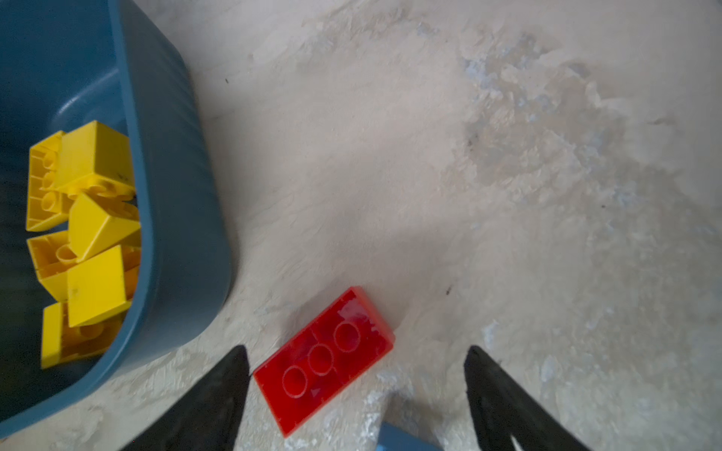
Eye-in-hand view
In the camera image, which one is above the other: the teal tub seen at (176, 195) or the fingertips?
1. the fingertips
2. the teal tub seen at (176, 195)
2. the teal tub seen at (176, 195)
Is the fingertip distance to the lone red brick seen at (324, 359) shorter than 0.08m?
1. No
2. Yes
2. Yes
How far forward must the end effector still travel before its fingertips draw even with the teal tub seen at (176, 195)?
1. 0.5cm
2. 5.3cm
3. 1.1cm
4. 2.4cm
2. 5.3cm
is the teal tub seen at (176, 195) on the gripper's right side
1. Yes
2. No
2. No
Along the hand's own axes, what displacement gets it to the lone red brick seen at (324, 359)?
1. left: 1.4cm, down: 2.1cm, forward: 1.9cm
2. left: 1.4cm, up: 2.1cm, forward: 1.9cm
1. left: 1.4cm, down: 2.1cm, forward: 1.9cm
